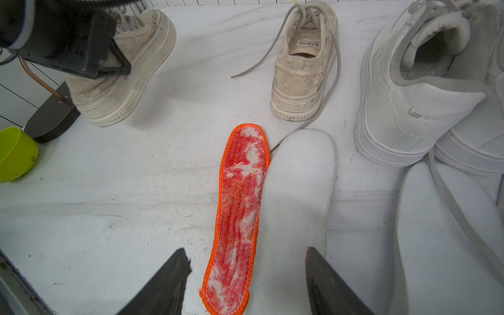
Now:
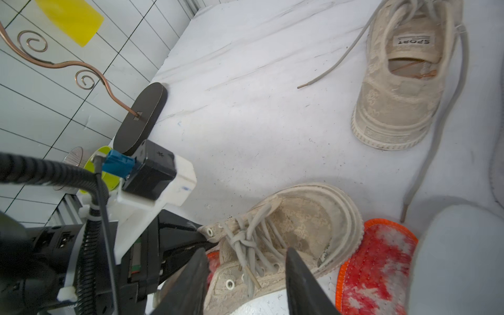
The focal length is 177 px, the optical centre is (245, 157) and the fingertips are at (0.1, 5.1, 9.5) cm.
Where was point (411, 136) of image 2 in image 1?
[306, 106]
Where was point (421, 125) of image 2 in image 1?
[311, 96]
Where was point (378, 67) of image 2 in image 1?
[282, 54]
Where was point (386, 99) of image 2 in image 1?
[286, 74]
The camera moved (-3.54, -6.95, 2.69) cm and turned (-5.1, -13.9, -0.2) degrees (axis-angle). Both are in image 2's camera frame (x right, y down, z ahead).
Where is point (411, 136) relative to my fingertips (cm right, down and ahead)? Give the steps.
In image 1: (306, 106)
Lens distortion: small
Without the rotation = (306, 106) rotated by (5.1, 13.9, 0.2) degrees = (363, 81)
Shift in y = 81 - 136 = -55 px
Pixels from centre = 81 - 157 = -76 px
Depth = (focal length * move down - pixels from centre * move ahead) / shift = (177 * (-6.95) - (-76) * 2.69) / (-55) = (-1230.15 - (-204.44)) / (-55) = -1025.71 / (-55) = 18.6 cm
Right of the camera: about 17.6 cm
Down from the camera: about -2.0 cm
Offset = (right, down, depth) - fingertips = (17.6, -2.0, 18.6) - (0.1, 5.1, 9.5) = (17.5, -7.1, 9.1) cm
Between the fingers? no
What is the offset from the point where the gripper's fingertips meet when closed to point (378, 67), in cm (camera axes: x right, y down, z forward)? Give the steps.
In image 1: (282, 54)
Lens distortion: small
Without the rotation = (282, 54) rotated by (5.1, 13.9, 0.2) degrees = (335, 21)
Shift in y = 21 - 67 = -46 px
Pixels from centre = 21 - 157 = -136 px
Depth = (focal length * move down - pixels from centre * move ahead) / shift = (177 * (-6.95) - (-136) * 2.69) / (-46) = (-1230.15 - (-365.84)) / (-46) = -864.31 / (-46) = 18.8 cm
Right of the camera: about 14.2 cm
Down from the camera: about -8.9 cm
Offset = (right, down, depth) - fingertips = (14.2, -8.9, 18.8) - (0.1, 5.1, 9.5) = (14.1, -14.0, 9.3) cm
Between the fingers? no
